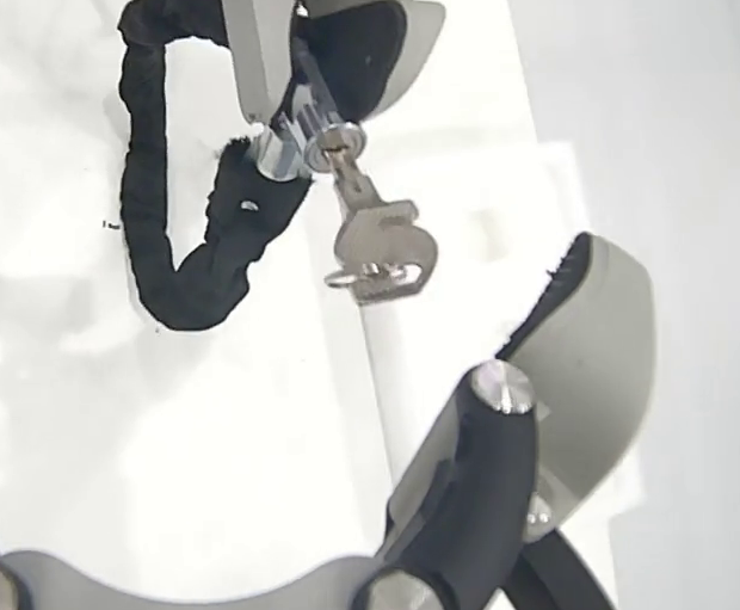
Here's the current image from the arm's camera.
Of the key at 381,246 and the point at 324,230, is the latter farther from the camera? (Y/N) Y
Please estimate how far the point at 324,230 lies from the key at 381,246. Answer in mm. 306 mm
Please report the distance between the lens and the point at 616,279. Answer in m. 0.10 m
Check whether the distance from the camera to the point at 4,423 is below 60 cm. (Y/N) Y
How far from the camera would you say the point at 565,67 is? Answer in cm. 152 cm
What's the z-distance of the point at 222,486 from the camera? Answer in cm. 40 cm
